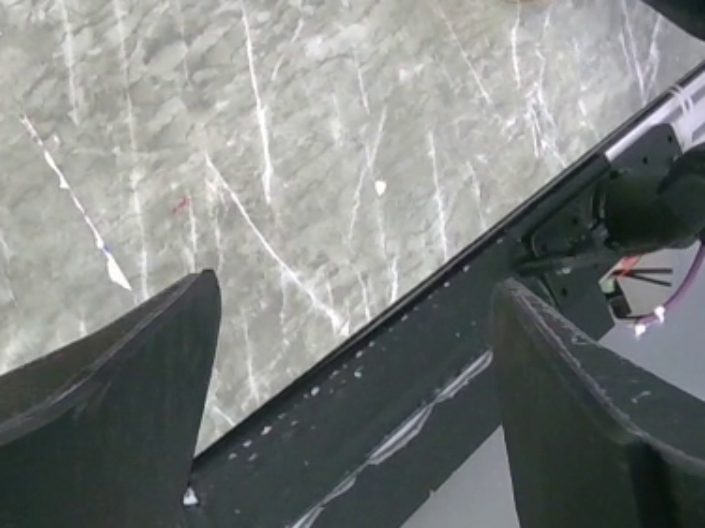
Depth reading at pixel [207, 339] in meters? Just the number.
0.145

From where the camera stands, is pixel [660, 87] or pixel [117, 8] closer?
pixel [117, 8]

Tell me if pixel [544, 249] is farther away than pixel [231, 289]. Yes or no?
Yes

Need depth of pixel [323, 508] from the camera. Use meters. Just the number.
0.472

